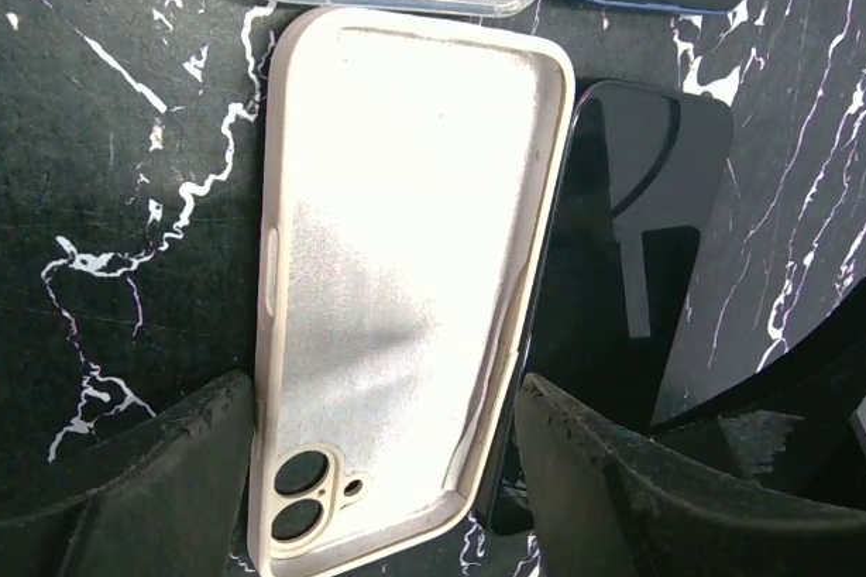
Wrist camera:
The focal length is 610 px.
Is the beige case seen at (421, 109) positioned less than 3 cm from the arm's fingertips?
Answer: Nope.
